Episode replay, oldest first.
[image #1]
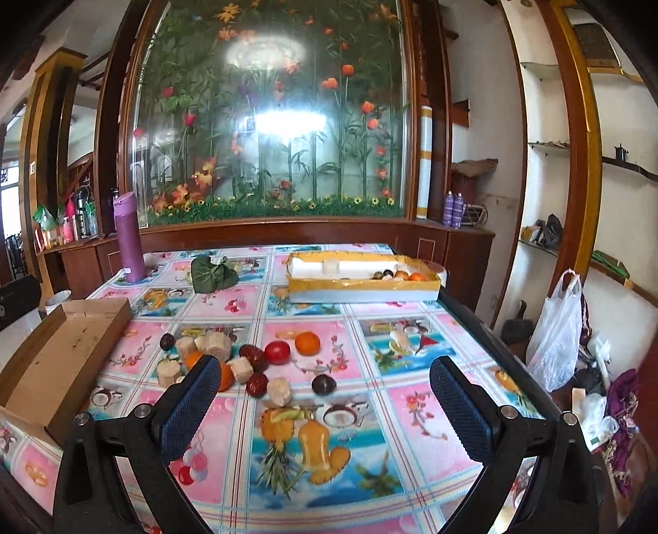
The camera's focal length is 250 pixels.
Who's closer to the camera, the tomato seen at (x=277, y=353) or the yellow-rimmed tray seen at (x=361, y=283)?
tomato
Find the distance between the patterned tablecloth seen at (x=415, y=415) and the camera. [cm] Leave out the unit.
22.5
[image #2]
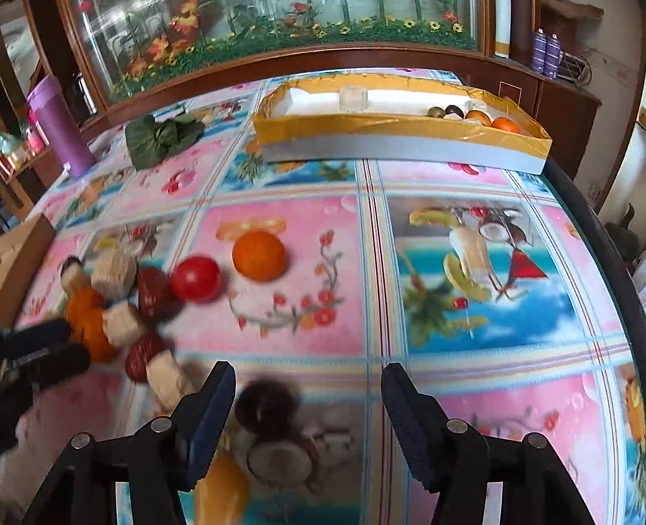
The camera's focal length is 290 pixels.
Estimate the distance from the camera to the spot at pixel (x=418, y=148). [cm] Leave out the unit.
23.9
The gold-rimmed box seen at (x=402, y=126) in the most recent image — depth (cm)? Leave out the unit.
22.1
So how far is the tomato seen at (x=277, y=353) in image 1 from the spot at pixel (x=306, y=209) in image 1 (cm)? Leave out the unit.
123.1
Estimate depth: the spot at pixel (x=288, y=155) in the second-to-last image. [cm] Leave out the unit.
130.8
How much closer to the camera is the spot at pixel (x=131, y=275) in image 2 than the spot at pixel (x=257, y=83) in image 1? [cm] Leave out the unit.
88.2
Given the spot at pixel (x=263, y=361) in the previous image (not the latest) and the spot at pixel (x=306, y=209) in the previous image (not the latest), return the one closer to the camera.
spot at pixel (x=263, y=361) in the previous image (not the latest)
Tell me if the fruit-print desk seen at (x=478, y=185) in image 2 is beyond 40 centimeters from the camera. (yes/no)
No
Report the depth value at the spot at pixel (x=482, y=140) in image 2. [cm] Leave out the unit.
22.0
